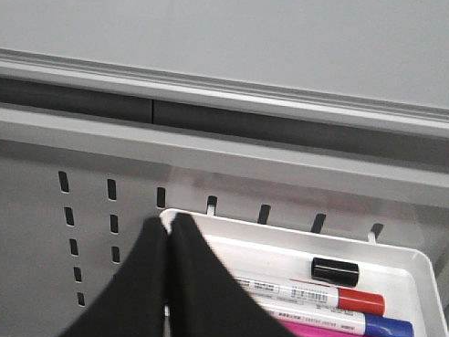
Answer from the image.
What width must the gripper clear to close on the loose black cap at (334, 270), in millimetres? 17mm
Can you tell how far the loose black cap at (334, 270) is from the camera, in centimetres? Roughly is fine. The depth is 34cm.
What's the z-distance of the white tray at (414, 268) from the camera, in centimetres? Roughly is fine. 34cm from the camera.
